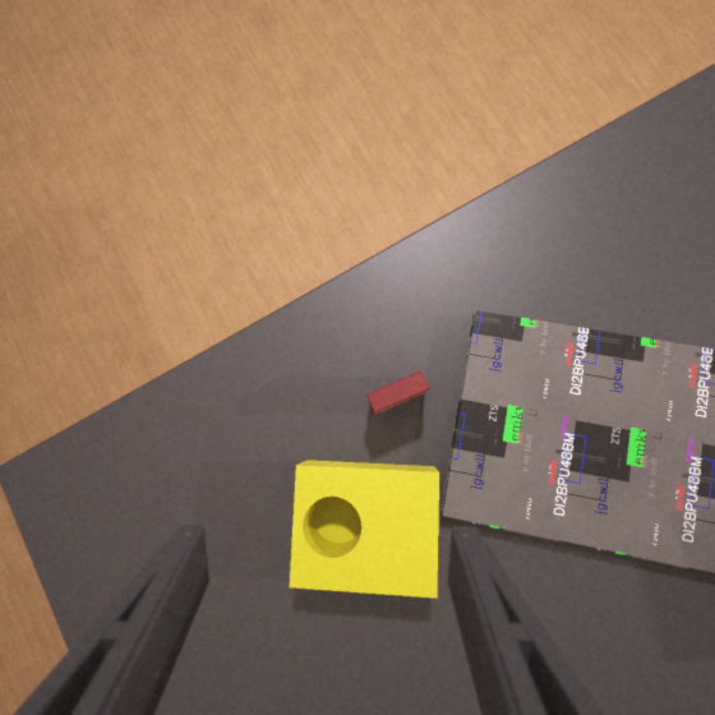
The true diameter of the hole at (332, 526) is 0.038 metres.
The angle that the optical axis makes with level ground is 81 degrees.
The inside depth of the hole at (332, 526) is 0.037 metres.
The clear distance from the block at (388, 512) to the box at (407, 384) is 0.036 metres.
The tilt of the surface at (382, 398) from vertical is 89 degrees.
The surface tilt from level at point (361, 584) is 0 degrees.
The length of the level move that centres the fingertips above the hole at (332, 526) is 0.048 metres.
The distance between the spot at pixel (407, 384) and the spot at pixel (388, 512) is 0.082 metres.
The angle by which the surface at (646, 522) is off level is 0 degrees.
